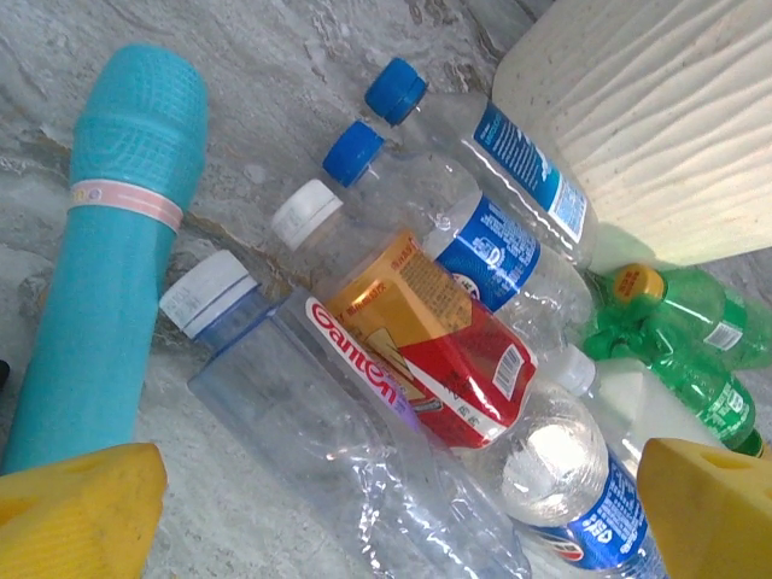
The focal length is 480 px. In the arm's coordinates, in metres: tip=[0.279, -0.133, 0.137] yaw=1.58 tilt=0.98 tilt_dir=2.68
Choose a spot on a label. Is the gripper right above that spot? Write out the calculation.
Label: at (497, 133)
Where the gripper would land: (228, 473)
Offset right in the picture ≈ 0.102 m
Offset up in the picture ≈ 0.170 m
Picture right, in the arm's axes = (cos(yaw), sin(yaw)) = (cos(1.58), sin(1.58)) = (-0.009, 1.000)
Picture up, in the arm's axes = (-sin(yaw), cos(yaw)) = (-1.000, -0.009)
Move = offset right * picture right + offset up * picture up = 0.102 * (-0.009, 1.000) + 0.170 * (-1.000, -0.009) = (-0.171, 0.100) m
New position = tip + move = (0.279, -0.133) + (-0.171, 0.100) = (0.108, -0.033) m
Length of the move = sqrt((-0.171)^2 + 0.100^2) = 0.198 m
Lined up (within 0.02 m)? 0.198 >= 0.02, so no
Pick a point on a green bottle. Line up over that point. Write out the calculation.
Green bottle: at (690, 300)
Where the gripper would land: (228, 473)
Offset right in the picture ≈ 0.286 m
Offset up in the picture ≈ 0.115 m
Picture right, in the arm's axes = (cos(yaw), sin(yaw)) = (cos(1.58), sin(1.58)) = (-0.009, 1.000)
Picture up, in the arm's axes = (-sin(yaw), cos(yaw)) = (-1.000, -0.009)
Move = offset right * picture right + offset up * picture up = 0.286 * (-0.009, 1.000) + 0.115 * (-1.000, -0.009) = (-0.118, 0.285) m
New position = tip + move = (0.279, -0.133) + (-0.118, 0.285) = (0.161, 0.152) m
Length of the move = sqrt((-0.118)^2 + 0.285^2) = 0.308 m
Lined up to begin with (within 0.02 m)? 0.308 >= 0.02, so no
